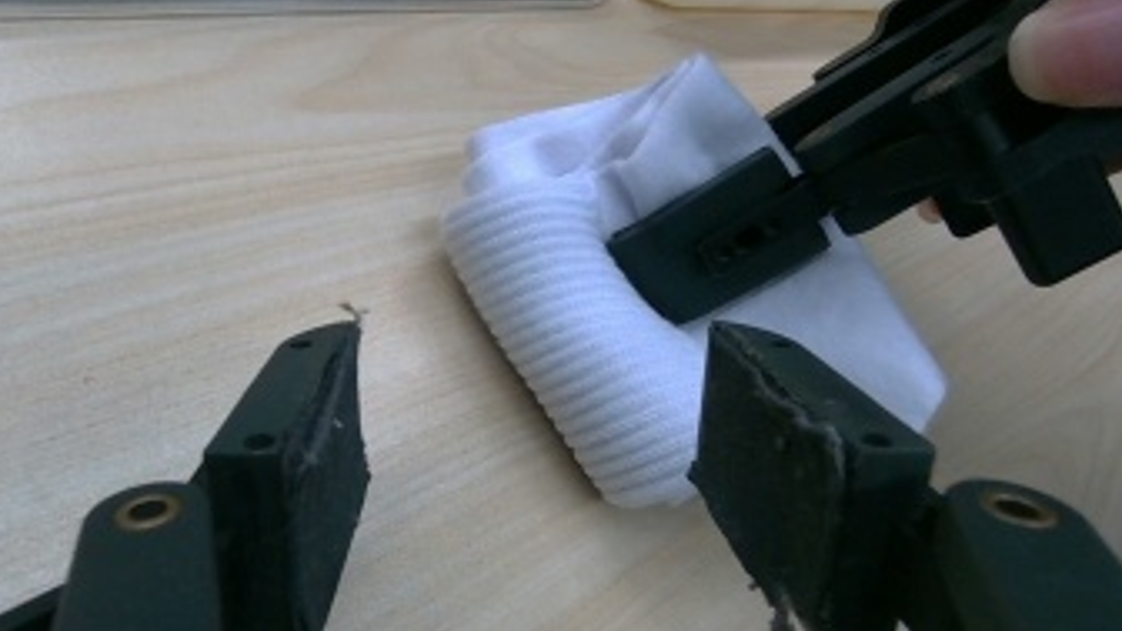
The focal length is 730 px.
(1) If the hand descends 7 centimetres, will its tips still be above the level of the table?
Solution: No.
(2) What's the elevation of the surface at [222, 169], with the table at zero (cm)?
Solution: 0.0 centimetres.
